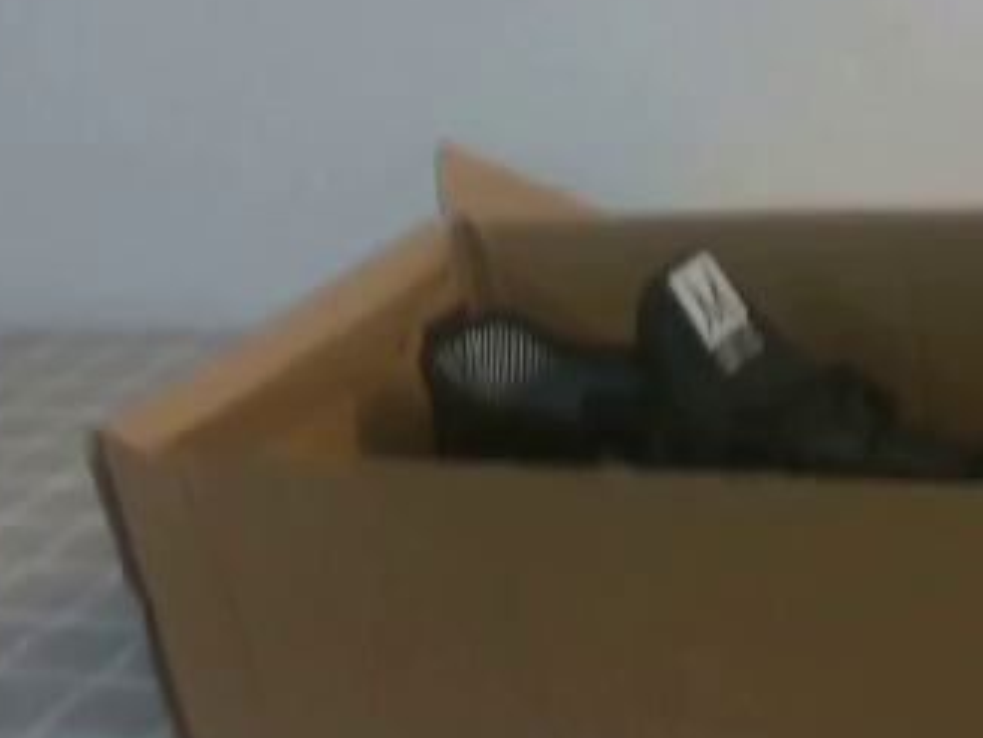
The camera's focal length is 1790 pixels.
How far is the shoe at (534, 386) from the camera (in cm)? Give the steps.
True size ≈ 7.6 cm
Edges: (425, 386), (643, 386)
Apparent size = 643 - 425 = 218 px
Depth = focal length × true size / apparent size = 1790 × 7.6 / 218 = 62.4 cm
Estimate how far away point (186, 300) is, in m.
0.990
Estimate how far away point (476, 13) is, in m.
0.849
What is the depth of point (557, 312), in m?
0.682
